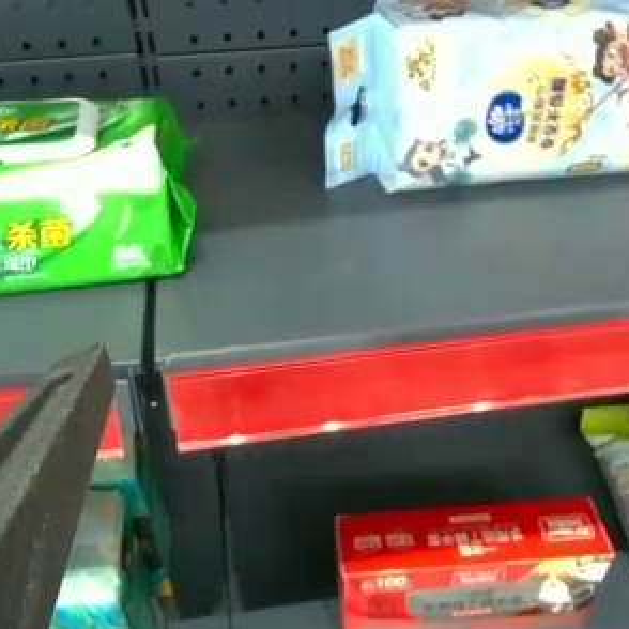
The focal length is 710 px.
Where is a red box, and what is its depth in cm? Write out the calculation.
Pixel: (465, 570)
Edges: (341, 580), (610, 560)
Apparent size = sqrt((610 - 341)^2 + (580 - 560)^2) = 270 px
Real size: about 23.5 cm
Distance = focal length * real size / apparent size = 710 * 23.5 / 270 = 61.8 cm
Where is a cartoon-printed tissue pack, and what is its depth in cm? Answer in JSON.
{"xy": [493, 88], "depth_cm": 42.5}
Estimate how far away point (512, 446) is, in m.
0.852
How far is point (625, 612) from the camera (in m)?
0.691
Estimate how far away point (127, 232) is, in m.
0.373
